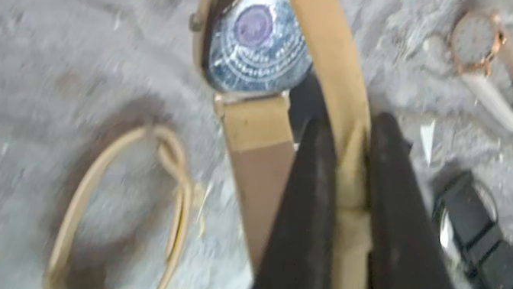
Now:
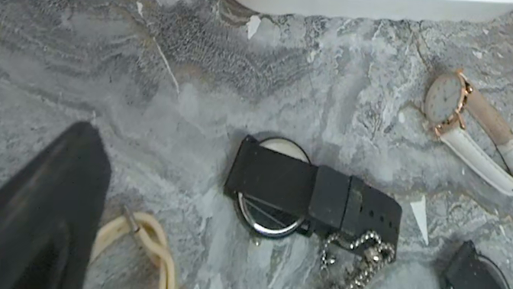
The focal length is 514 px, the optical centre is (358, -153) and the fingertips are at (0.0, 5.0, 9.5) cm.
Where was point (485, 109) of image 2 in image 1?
[511, 51]
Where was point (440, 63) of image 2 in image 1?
out of view
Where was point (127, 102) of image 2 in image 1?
[152, 6]
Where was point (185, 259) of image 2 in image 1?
[202, 161]
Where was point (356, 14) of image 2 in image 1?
out of view
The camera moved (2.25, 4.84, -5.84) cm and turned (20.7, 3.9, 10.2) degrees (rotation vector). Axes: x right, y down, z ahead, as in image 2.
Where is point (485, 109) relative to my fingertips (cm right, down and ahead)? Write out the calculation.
Same point in image 1: (511, 51)
Lens distortion: small
With the camera's turn undone = (511, 51) rotated by (-20.7, -3.9, -10.2) degrees = (564, 267)
Disparity in y = 267 - 109 = 158 px
Pixels from centre = 267 - (-153) = 420 px
Depth = (focal length × move down - pixels from centre × move ahead) / disparity = (514 × 4.84 - 420 × (-5.84)) / 158 = (2487.76 - (-2452.8)) / 158 = 4940.56 / 158 = 31.3 cm
Right of the camera ≈ 7.7 cm
Down from the camera ≈ 14.9 cm
From the fingertips = (right, down, depth) - fingertips = (7.7, 14.9, 31.3) - (0.0, 5.0, 9.5) = (7.7, 9.9, 21.8) cm
Between the fingers? no
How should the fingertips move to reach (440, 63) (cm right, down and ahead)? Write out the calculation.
Same point in image 1: out of view, so can't triangulate
Estimated depth ≈ 33.2 cm
Right of the camera ≈ 5.3 cm
Down from the camera ≈ 13.0 cm
From the fingertips = (right, down, depth) - fingertips = (5.3, 13.0, 33.2) - (0.0, 5.0, 9.5) = (5.3, 8.0, 23.7) cm
Between the fingers? no
